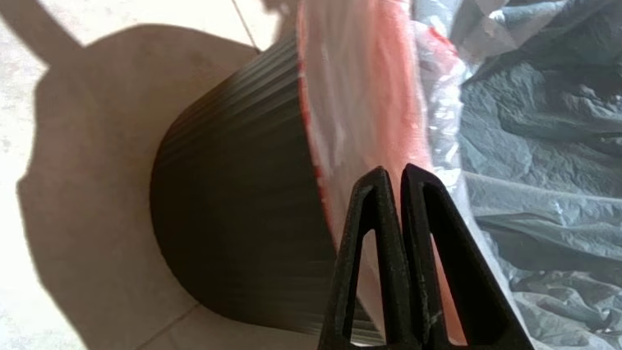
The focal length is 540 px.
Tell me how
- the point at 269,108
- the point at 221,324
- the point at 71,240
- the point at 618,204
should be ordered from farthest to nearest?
1. the point at 221,324
2. the point at 71,240
3. the point at 618,204
4. the point at 269,108

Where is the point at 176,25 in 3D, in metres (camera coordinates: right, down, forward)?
(-0.104, -0.116, 0.435)

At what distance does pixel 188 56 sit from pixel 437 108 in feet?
1.036

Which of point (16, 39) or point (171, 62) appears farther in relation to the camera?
point (171, 62)

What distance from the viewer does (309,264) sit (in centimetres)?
27.3

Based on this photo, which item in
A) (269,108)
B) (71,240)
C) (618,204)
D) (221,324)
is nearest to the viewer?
(269,108)

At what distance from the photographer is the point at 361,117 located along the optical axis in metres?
0.157

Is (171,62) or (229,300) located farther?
(171,62)

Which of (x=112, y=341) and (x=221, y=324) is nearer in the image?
(x=112, y=341)

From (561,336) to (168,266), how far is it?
0.876 feet

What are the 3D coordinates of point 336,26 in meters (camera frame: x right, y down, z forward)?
(0.008, -0.046, 0.169)

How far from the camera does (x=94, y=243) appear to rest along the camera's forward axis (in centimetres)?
36.4

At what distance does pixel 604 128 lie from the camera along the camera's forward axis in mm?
324

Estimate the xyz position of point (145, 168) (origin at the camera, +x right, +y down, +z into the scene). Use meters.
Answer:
(-0.119, -0.004, 0.396)

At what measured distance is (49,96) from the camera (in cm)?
36.5

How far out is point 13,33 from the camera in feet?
1.176

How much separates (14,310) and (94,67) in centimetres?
17.0

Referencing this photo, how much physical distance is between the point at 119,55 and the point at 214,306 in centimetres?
19.5

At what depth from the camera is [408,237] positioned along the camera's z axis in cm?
10.6

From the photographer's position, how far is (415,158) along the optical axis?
0.145 m

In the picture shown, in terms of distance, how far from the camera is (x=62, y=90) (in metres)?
0.371

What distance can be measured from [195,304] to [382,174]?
0.309 meters

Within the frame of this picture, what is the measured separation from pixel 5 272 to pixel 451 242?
1.015ft
